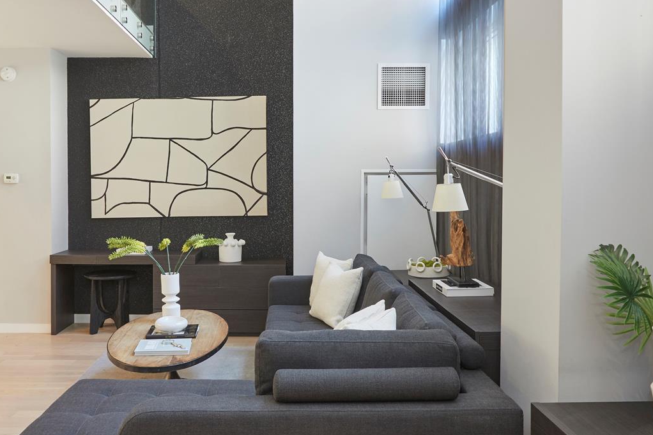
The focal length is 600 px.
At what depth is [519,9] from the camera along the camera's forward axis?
8.16 feet

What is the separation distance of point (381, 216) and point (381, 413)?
11.8 feet

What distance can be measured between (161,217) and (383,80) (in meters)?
2.52

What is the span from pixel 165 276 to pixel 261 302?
66.5 inches

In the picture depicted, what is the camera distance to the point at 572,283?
2191mm

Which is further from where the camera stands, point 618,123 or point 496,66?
point 496,66

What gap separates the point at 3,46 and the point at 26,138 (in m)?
0.86

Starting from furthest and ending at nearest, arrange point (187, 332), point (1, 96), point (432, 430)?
point (1, 96)
point (187, 332)
point (432, 430)

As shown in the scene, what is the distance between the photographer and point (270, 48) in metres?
5.83

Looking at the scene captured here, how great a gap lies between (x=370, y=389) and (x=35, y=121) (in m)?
4.56

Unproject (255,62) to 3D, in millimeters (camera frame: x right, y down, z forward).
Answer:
(-717, -1534, 5819)

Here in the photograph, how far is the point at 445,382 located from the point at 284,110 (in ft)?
13.7

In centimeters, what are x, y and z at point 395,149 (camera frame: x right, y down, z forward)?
(61, -63, 557)

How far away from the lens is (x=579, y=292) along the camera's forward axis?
219 cm

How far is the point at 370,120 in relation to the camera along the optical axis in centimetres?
555

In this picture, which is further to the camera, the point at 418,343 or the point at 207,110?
the point at 207,110

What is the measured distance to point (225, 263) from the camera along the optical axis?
5419 millimetres

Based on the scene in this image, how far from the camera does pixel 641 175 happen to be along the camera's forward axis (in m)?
2.18

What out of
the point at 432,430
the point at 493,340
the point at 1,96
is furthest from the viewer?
the point at 1,96

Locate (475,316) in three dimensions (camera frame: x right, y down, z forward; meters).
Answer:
(0.72, 0.48, 3.07)

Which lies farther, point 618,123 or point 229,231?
point 229,231

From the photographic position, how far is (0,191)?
5.30 metres

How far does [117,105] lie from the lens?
5678 millimetres
